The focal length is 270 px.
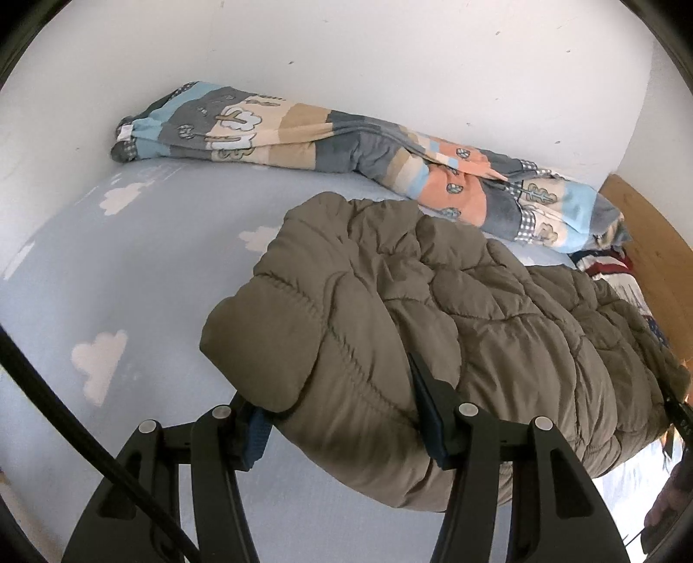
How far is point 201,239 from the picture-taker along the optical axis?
36.5cm

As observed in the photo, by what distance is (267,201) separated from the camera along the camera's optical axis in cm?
46.9

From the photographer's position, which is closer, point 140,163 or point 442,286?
point 442,286

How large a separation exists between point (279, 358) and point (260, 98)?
87.3cm

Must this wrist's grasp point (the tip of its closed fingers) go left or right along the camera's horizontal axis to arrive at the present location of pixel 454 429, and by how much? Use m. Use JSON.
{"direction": "right", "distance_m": 0.034}

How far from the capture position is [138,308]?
262 millimetres

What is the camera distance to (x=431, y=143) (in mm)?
618

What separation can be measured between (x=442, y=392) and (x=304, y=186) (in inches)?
20.93

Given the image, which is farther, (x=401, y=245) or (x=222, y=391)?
(x=222, y=391)

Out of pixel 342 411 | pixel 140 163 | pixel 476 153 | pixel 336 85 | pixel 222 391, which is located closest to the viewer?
pixel 342 411

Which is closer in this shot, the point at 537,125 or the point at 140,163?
the point at 140,163

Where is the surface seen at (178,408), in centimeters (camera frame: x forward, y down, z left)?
(20.7, 11.7, 16.4)

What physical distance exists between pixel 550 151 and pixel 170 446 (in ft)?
4.413

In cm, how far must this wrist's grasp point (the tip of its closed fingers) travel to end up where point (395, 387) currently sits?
3.5

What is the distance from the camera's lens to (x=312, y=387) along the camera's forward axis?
0.092m

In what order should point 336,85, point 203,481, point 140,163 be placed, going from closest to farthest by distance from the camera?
point 203,481 < point 140,163 < point 336,85

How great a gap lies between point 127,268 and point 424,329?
0.395m

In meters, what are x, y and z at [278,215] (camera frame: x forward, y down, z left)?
(0.444, -0.129, 0.116)

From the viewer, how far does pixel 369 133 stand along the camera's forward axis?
0.535 meters

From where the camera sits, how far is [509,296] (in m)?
0.153

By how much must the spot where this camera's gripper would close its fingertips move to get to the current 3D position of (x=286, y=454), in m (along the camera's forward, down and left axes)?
(0.065, 0.108, 0.050)

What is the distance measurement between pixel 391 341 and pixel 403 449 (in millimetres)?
48

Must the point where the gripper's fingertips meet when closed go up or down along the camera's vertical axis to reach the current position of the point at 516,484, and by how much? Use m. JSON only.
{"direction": "down", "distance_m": 0.024}

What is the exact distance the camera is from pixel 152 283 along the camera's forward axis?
0.291 m

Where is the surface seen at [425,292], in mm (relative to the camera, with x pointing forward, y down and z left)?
(143, 1, -44)

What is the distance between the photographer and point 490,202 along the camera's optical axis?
557 mm

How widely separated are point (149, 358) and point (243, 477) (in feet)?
0.533
